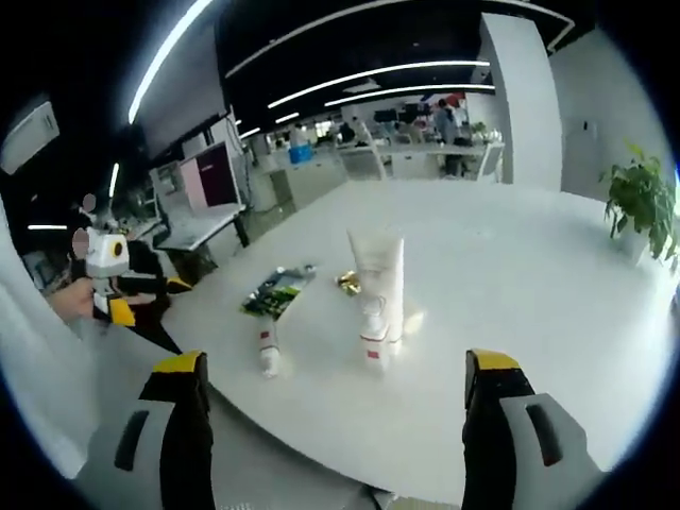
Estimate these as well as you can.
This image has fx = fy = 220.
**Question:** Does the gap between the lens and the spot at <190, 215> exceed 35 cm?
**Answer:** Yes

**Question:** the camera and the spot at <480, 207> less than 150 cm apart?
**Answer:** Yes

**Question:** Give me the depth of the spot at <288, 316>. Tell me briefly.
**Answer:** Maybe 40.9 cm.

